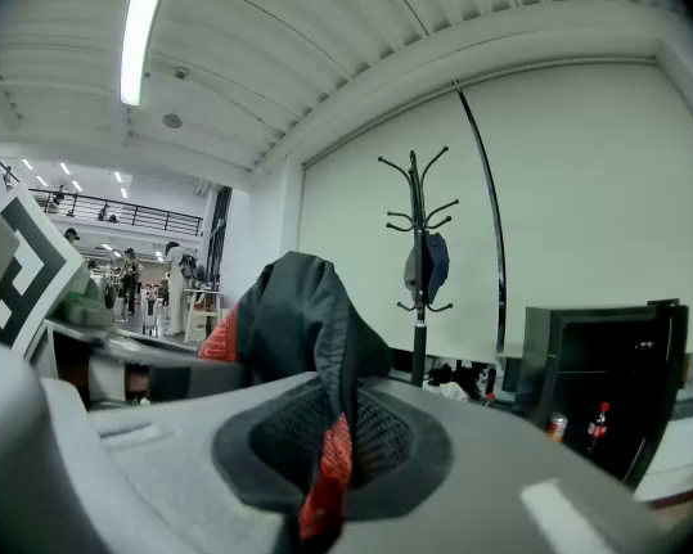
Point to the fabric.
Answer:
(311,333)

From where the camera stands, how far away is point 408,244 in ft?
3.941

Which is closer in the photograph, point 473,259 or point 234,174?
point 473,259

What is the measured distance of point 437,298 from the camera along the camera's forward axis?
3.430 ft

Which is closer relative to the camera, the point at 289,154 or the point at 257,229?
the point at 289,154

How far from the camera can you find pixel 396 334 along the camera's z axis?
118.6cm

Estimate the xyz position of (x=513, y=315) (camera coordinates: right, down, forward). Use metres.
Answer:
(0.814, 0.188, 0.775)

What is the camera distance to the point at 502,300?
0.821 meters

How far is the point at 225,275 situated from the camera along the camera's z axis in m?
3.174

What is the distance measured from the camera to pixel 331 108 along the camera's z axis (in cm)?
144.5

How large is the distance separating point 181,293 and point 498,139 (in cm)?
397.8

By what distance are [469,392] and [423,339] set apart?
844 millimetres

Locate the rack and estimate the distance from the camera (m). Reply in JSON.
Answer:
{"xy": [421, 257], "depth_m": 0.734}

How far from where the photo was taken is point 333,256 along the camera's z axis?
163.4 centimetres

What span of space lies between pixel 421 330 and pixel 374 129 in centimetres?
168.7

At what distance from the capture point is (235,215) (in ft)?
10.306

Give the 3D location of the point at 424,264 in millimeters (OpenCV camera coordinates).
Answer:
(307, -50, 734)

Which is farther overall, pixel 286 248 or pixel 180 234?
pixel 180 234

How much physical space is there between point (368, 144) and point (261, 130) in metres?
1.360
